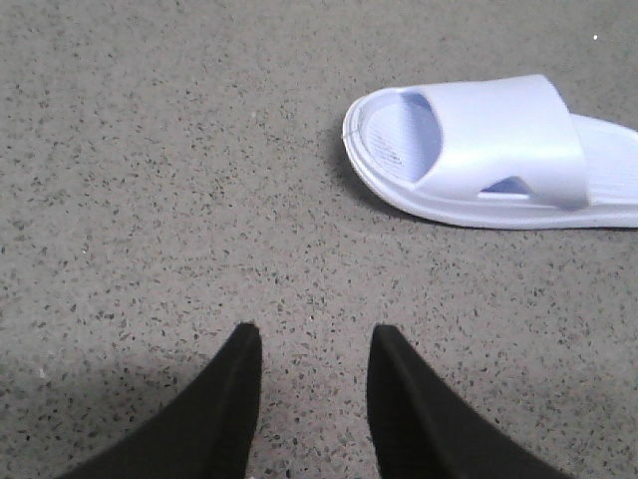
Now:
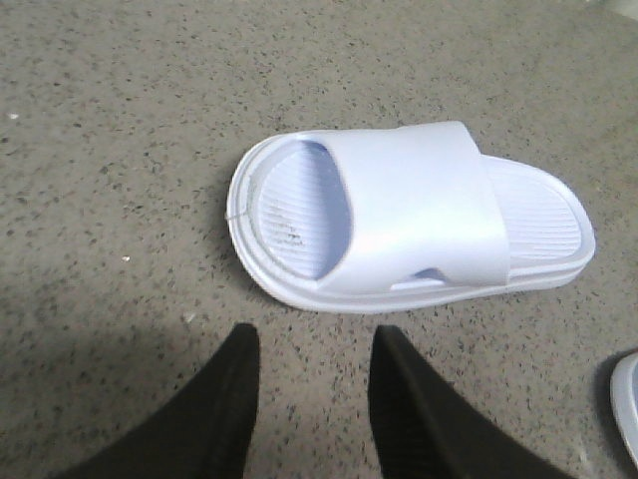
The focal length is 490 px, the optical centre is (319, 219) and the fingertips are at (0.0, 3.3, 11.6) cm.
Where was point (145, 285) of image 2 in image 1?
[282, 187]
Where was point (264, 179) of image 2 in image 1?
[370, 115]
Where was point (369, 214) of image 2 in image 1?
[456, 133]
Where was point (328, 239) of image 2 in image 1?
[422, 162]
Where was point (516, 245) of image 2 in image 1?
[604, 186]
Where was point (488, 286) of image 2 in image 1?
[576, 213]
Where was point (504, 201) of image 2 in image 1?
[592, 152]
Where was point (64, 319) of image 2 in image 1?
[229, 200]
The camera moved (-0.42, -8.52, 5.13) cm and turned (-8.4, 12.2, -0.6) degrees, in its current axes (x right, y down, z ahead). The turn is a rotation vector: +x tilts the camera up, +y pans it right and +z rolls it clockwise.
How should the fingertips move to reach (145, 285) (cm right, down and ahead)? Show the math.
Match in image 1: (282, 187)
Lens distortion: small
With the camera's turn undone = (282, 187) rotated by (8.4, -12.2, 0.6) degrees = (172, 110)
Disparity in y = 110 − 285 = -175 px
Pixels from centre = 110 − 219 = -109 px
Depth = (focal length × move down − pixels from centre × move ahead) / disparity = (490 × (-8.52) − (-109) × 5.13) / (-175) = (-4174.8 − (-559.17)) / (-175) = -3615.63 / (-175) = 20.7 cm
Right of the camera = (x − centre x) × depth / focal length = (145 − 319) × 20.7 / 490 = -7.4 cm
Down from the camera = (y − centre y) × depth / focal length = (285 − 219) × 20.7 / 490 = 2.8 cm
From the fingertips = (right, down, depth) − fingertips = (-7.4, 2.8, 20.7) − (0.0, 3.3, 11.6) = (-7.4, -0.5, 9.1) cm
Would the fingertips close on that exact spot? no
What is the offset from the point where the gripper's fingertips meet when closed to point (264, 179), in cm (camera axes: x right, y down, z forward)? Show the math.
Match in image 1: (370, 115)
Lens distortion: small
With the camera's turn undone = (370, 115) rotated by (8.4, -12.2, 0.6) degrees = (267, 37)
Disparity in y = 37 − 179 = -142 px
Pixels from centre = 37 − 219 = -182 px
Depth = (focal length × move down − pixels from centre × move ahead) / disparity = (490 × (-8.52) − (-182) × 5.13) / (-142) = (-4174.8 − (-933.66)) / (-142) = -3241.14 / (-142) = 22.8 cm
Right of the camera = (x − centre x) × depth / focal length = (264 − 319) × 22.8 / 490 = -2.6 cm
Down from the camera = (y − centre y) × depth / focal length = (179 − 219) × 22.8 / 490 = -1.9 cm
From the fingertips = (right, down, depth) − fingertips = (-2.6, -1.9, 22.8) − (0.0, 3.3, 11.6) = (-2.6, -5.2, 11.2) cm
Would the fingertips close on that exact spot? no
